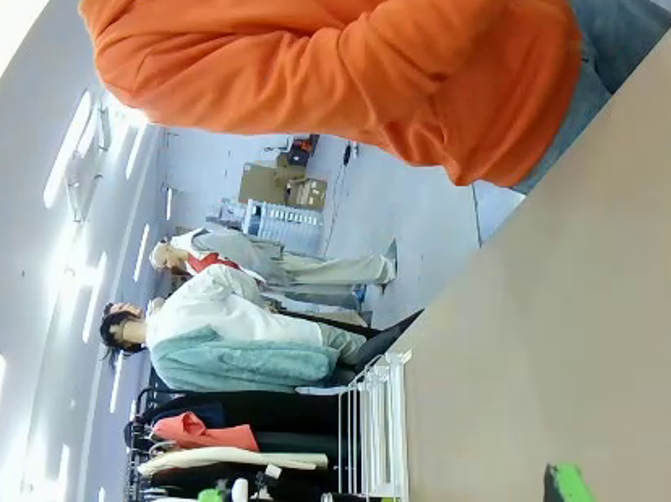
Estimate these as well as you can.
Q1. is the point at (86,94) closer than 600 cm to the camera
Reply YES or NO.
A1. YES.

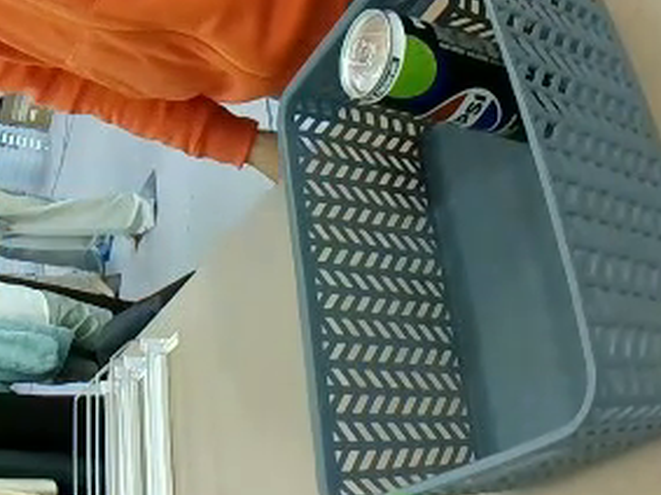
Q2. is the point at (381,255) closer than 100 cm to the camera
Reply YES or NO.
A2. YES.

